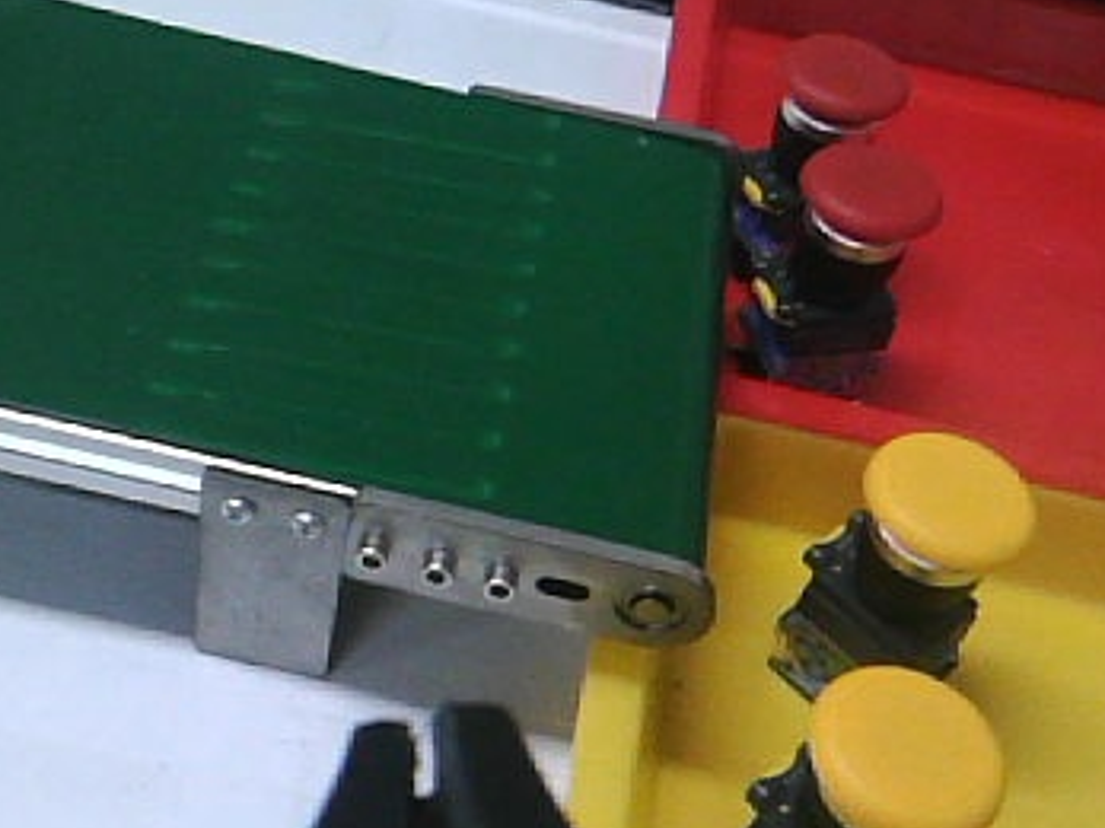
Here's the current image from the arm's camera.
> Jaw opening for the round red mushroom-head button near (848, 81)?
The round red mushroom-head button near (848, 81): about 34mm.
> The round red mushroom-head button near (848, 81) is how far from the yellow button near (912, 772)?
Roughly 225mm.
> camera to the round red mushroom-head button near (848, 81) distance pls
Approximately 449mm.
